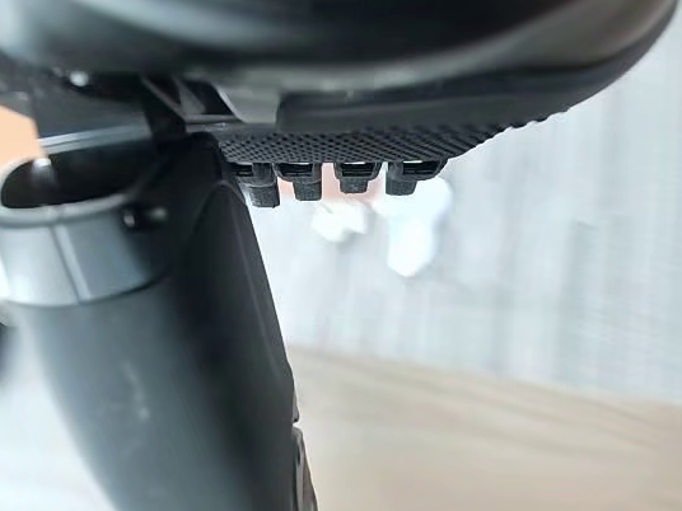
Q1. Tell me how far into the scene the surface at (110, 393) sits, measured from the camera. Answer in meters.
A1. Looks like 0.053 m.

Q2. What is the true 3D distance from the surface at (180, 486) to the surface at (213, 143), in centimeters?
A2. Around 5.6 cm, point to point.

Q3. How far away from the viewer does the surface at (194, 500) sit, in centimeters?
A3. Roughly 6.1 cm from the viewpoint.

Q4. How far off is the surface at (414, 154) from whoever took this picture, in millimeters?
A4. Around 86 mm.

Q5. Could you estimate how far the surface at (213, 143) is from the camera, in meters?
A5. Somewhere near 0.064 m.

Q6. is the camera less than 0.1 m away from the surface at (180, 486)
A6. Yes

